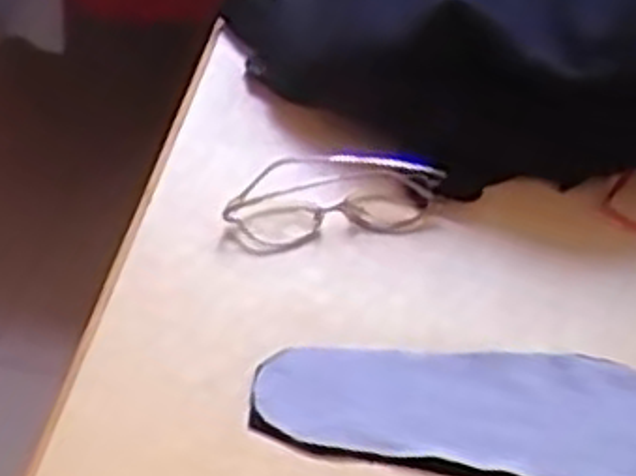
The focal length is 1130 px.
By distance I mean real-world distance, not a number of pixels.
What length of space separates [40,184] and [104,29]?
285mm

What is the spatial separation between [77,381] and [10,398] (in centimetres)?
68.7

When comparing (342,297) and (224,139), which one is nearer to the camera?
(342,297)

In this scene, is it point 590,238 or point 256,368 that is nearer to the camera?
point 256,368

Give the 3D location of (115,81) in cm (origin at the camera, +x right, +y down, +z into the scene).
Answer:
(-22.4, -17.3, 124.5)

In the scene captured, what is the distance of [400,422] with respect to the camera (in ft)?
1.825

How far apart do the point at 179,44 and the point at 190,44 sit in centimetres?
1.6

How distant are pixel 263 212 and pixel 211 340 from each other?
86 mm

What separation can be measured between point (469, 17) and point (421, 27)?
3.9cm

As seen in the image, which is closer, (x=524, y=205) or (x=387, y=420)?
(x=387, y=420)

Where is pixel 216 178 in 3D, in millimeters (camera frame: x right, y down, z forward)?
(-58, -34, 644)

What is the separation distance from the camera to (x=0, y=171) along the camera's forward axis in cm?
144.8

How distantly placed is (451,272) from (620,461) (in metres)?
0.139

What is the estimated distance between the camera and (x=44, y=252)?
1.488 meters

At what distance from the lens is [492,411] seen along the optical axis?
1.867 feet

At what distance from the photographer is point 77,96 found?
129.3cm

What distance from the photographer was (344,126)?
0.695 metres

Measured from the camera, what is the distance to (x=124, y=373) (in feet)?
1.840

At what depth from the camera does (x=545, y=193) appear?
68.7 centimetres

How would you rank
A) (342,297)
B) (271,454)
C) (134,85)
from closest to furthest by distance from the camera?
(271,454), (342,297), (134,85)

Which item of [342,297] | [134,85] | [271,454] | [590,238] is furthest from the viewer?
[134,85]

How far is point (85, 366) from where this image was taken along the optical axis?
556 mm

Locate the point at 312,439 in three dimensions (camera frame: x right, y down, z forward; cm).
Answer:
(-0.3, 9.9, 54.9)
